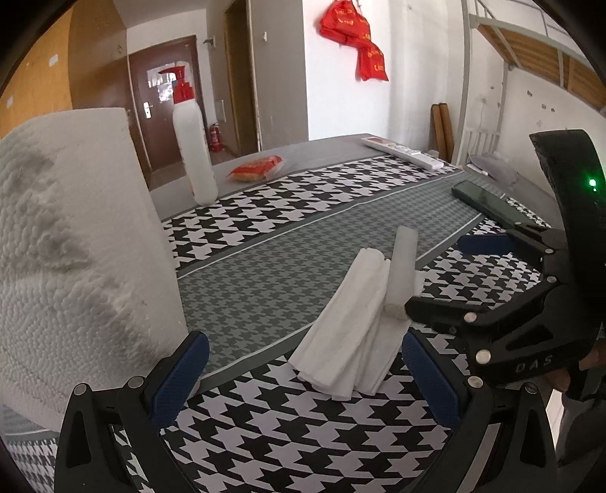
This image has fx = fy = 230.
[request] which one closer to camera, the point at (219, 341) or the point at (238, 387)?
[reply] The point at (238, 387)
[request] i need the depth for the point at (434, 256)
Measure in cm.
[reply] 20.1 cm
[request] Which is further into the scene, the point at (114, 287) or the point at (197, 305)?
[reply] The point at (197, 305)
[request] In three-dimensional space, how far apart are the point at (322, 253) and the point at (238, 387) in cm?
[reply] 13.3 cm
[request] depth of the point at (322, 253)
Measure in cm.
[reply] 21.1 cm
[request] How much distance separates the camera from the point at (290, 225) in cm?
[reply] 24.4 cm
